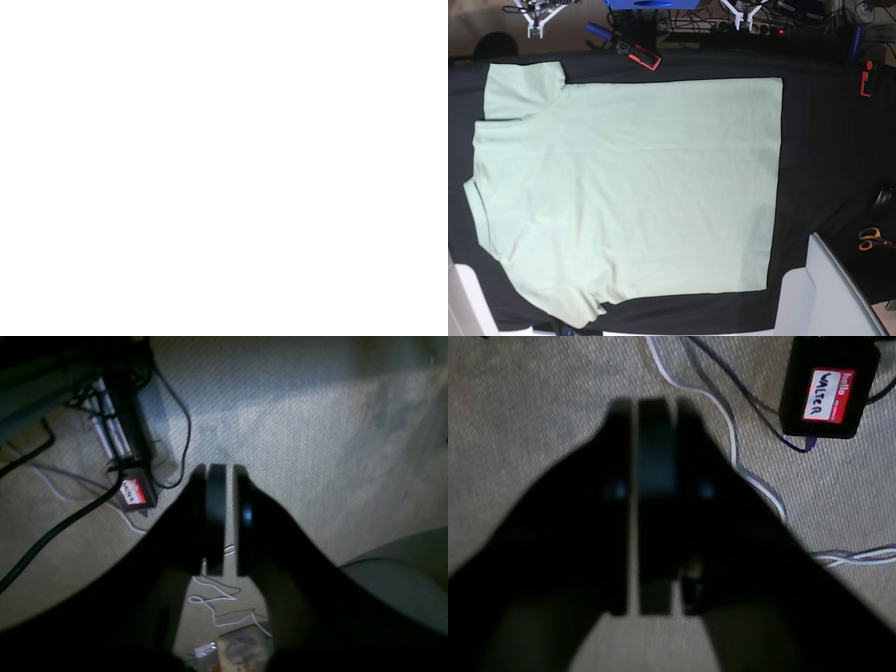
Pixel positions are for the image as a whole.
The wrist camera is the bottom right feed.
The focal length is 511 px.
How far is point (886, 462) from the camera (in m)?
0.793
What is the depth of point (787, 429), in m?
0.695
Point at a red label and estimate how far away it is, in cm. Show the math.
Location: (827, 396)
Edges: (821, 421), (835, 369)
Apparent span = √((835 − 821)² + (421 − 369)²) = 54 px
Real span ≈ 7.2 cm
Distance = focal length × real span / apparent span = 511 × 7.2 / 54 = 68.1 cm
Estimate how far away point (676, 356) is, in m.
0.717
